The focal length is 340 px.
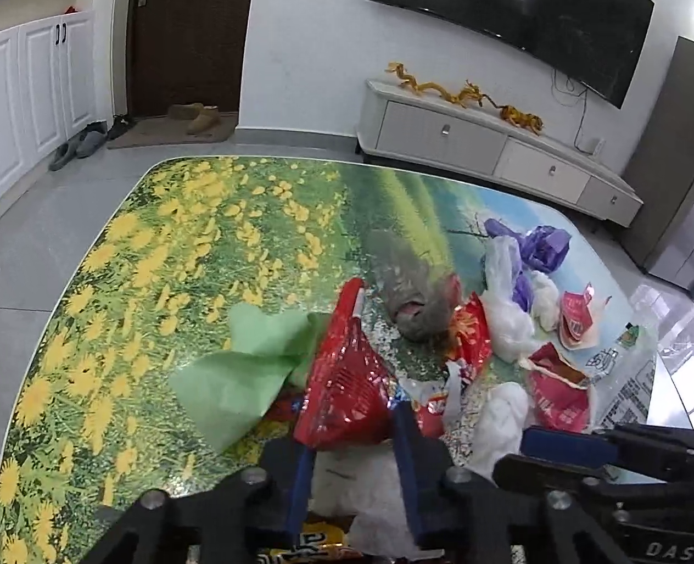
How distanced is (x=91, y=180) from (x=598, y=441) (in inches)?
71.76

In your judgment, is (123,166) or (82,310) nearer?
(82,310)

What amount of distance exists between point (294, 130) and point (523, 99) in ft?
4.01

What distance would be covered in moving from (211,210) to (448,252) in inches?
8.67

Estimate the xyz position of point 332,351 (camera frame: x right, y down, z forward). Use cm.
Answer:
(-0.5, 2.4, 11.5)

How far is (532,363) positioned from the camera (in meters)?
0.20

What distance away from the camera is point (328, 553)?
0.09 m

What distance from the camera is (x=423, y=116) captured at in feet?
4.23

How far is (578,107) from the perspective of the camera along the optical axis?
1.44m

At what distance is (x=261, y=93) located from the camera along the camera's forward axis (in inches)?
56.68

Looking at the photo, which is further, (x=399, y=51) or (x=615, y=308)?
(x=399, y=51)

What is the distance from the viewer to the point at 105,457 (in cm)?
12.2

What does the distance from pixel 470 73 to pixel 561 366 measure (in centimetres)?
168.1

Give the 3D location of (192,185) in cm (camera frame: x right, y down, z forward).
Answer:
(-16.1, -10.5, 31.8)

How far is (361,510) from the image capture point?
97mm

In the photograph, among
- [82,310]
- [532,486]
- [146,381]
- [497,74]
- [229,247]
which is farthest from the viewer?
[497,74]

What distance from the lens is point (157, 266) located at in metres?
0.23

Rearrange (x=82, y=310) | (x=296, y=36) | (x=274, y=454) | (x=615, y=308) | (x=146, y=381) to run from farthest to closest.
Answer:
(x=296, y=36) → (x=615, y=308) → (x=82, y=310) → (x=146, y=381) → (x=274, y=454)

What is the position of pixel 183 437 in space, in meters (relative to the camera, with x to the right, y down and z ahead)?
(-0.083, 0.076, 0.142)

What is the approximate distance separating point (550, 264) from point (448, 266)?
4.48 inches

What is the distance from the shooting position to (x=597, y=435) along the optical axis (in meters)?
0.13

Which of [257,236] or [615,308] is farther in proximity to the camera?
[615,308]

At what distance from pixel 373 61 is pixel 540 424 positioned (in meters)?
1.64
